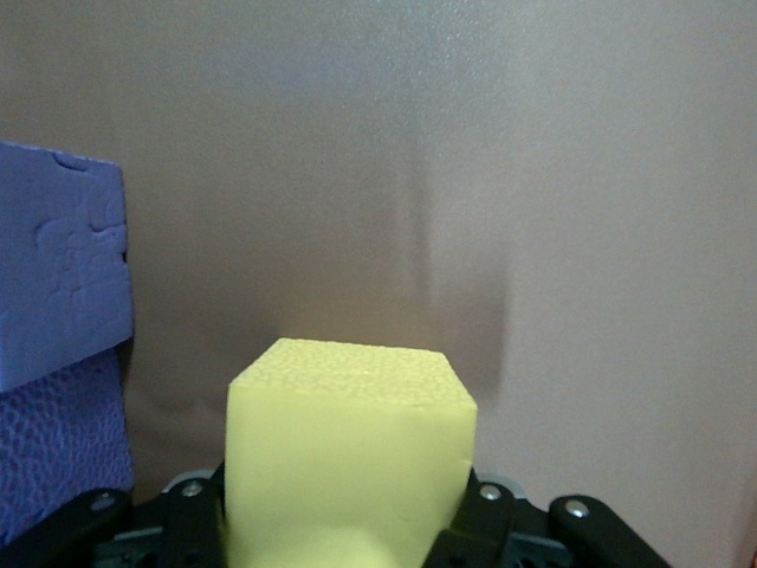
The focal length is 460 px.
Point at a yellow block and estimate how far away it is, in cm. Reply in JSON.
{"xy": [350, 437], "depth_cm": 10.6}
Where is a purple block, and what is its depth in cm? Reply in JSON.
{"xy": [64, 272], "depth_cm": 12.7}
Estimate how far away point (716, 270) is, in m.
0.16
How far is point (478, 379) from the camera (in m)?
0.17
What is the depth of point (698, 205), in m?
0.16
